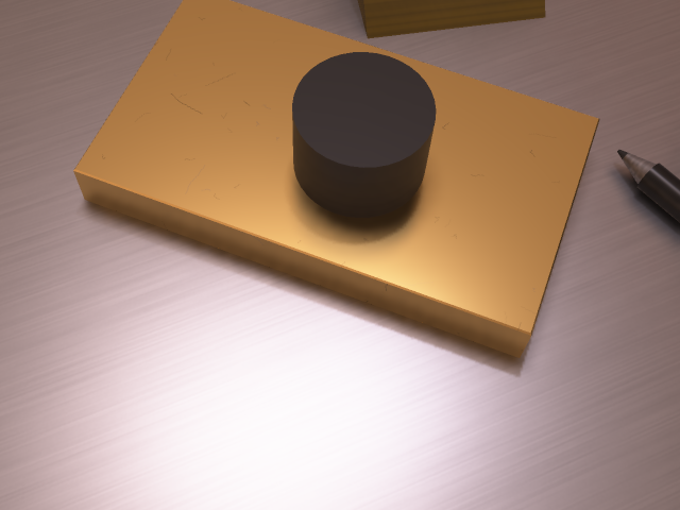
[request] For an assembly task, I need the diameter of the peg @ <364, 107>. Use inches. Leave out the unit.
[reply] 1.6
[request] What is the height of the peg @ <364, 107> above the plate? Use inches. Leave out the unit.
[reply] 1.1
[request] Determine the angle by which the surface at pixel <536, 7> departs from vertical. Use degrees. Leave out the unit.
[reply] 45
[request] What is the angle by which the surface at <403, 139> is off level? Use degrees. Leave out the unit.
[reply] 0
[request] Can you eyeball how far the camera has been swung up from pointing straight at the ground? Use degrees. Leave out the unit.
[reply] 29
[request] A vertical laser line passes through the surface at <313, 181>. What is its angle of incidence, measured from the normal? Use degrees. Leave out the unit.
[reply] 90
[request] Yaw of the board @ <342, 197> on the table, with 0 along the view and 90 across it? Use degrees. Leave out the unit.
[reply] 72
